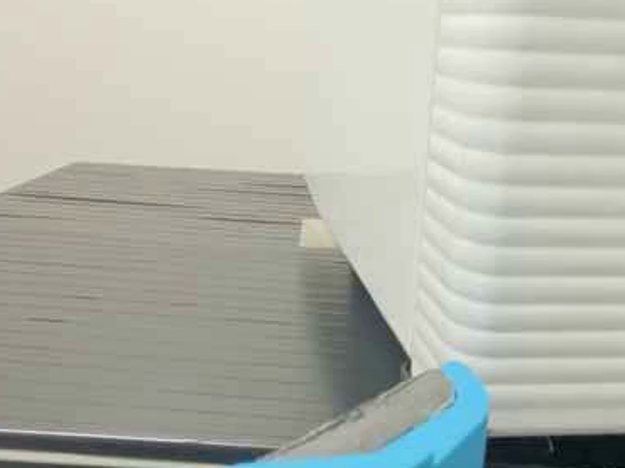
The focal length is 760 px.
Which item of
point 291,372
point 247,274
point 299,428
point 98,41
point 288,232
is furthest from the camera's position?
point 98,41

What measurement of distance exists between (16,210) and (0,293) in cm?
20.7

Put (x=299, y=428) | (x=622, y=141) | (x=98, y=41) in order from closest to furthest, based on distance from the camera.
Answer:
(x=622, y=141), (x=299, y=428), (x=98, y=41)

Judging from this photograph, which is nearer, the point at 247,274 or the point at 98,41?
the point at 247,274

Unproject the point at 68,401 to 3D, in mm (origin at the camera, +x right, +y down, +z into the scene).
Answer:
(-95, 65, 300)

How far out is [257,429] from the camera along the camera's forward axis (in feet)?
0.92

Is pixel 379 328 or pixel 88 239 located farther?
pixel 88 239

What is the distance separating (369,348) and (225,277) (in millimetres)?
133

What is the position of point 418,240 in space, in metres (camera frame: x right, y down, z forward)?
(0.030, 0.002, 0.216)

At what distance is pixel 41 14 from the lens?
85.6 centimetres

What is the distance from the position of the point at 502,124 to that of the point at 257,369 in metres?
0.19

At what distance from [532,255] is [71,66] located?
0.78m

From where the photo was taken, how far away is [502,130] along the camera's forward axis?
0.562ft

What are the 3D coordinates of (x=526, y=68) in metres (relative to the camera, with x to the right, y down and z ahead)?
(0.047, -0.036, 0.168)

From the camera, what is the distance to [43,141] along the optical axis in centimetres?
89.2

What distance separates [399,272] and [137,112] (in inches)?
26.82

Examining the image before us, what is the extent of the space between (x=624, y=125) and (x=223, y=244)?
0.38m

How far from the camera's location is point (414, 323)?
0.725 feet

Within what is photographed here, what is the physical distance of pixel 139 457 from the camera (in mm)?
272

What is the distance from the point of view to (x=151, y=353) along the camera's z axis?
34.5 cm

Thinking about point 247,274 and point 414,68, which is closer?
point 414,68

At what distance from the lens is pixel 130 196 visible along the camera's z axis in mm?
677

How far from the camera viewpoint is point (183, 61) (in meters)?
0.85
